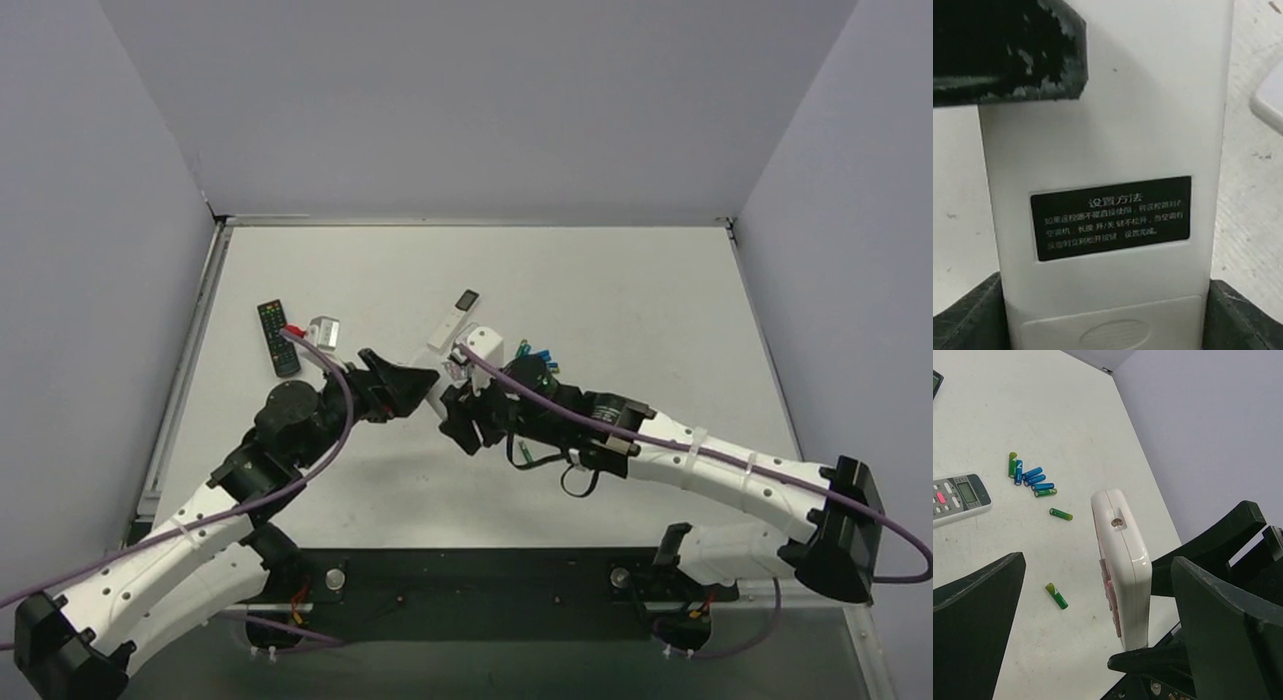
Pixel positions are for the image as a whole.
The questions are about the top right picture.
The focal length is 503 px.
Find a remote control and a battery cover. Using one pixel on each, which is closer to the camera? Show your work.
Remote control: at (1109, 177), depth ≈ 10.7 cm
Battery cover: at (1109, 342), depth ≈ 12.9 cm
Comparison: 10.7 < 12.9
Closer to the camera: remote control
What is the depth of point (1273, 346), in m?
0.092
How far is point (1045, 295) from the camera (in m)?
0.119
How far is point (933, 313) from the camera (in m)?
0.357
